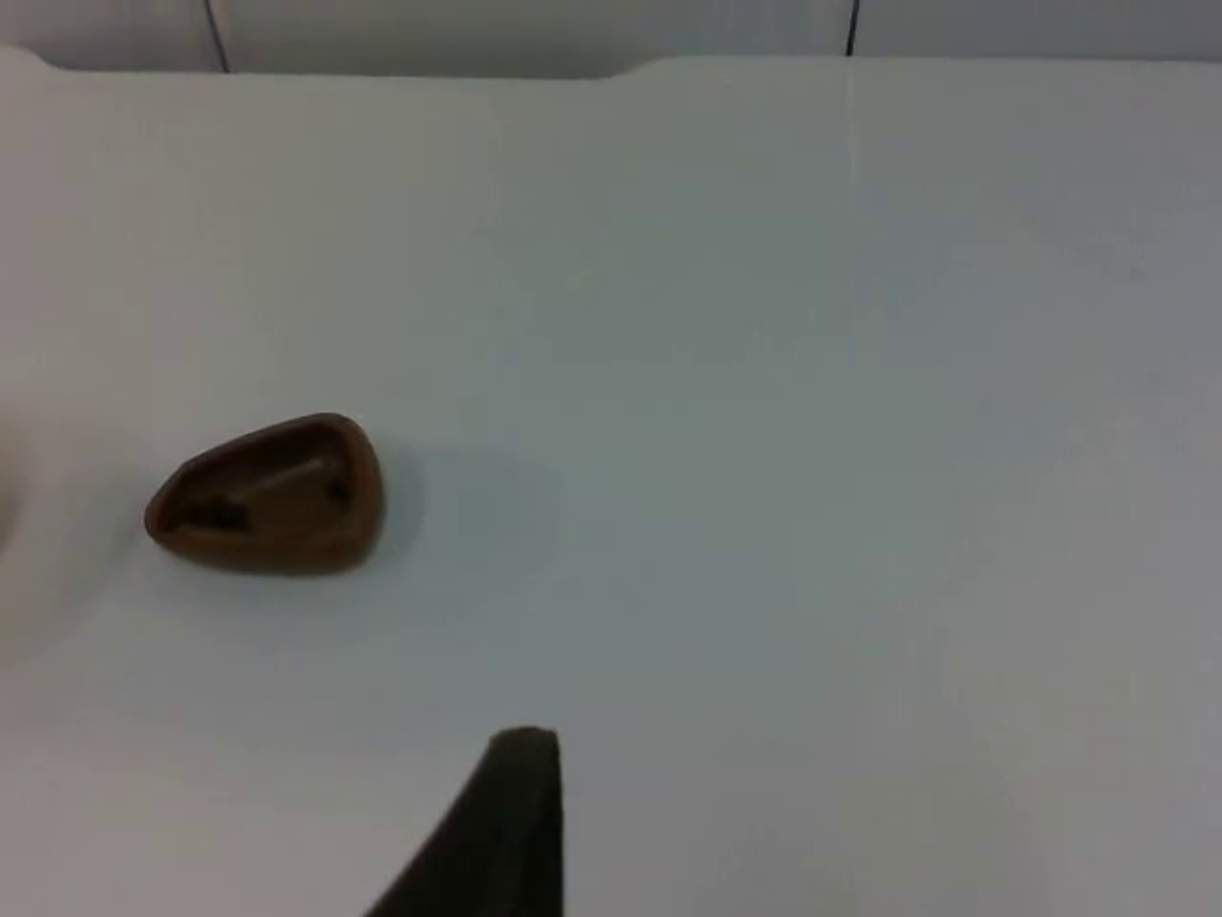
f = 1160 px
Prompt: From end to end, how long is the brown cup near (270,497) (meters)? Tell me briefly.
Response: End to end, the brown cup near (270,497) spans about 0.093 m.

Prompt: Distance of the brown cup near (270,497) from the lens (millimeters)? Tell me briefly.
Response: The brown cup near (270,497) has a depth from the camera of 491 mm.

